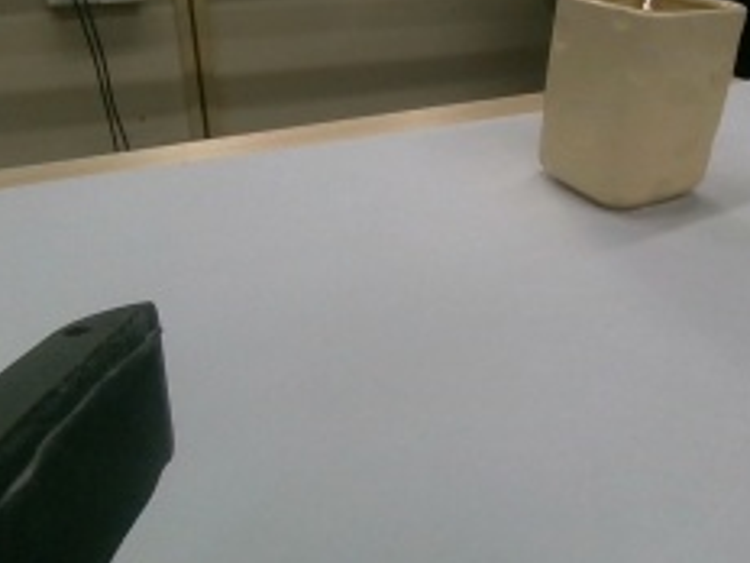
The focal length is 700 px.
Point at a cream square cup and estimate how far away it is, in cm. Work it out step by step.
Pixel: (641, 63)
Opposite edges: (549, 79), (720, 113)
Span in pixels = √((720 - 549)² + (113 - 79)²) = 174 px
Physical span ≈ 9.6 cm
Depth = focal length · physical span / span in pixels = 700 · 9.6 / 174 = 38.6 cm
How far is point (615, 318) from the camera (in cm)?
30.8
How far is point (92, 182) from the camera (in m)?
0.405
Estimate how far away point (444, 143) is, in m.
0.483
